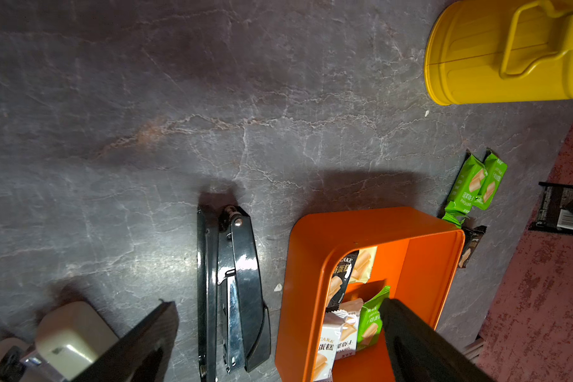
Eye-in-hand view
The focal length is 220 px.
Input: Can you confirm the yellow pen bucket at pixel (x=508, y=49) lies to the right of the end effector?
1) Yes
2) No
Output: 1
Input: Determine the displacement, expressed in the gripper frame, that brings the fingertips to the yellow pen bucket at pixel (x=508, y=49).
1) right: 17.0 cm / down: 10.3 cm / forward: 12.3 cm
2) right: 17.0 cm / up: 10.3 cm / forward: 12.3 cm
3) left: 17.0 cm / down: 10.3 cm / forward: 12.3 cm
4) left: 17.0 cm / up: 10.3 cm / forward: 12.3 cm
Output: 2
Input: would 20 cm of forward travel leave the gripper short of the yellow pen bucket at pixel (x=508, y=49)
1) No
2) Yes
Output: 1
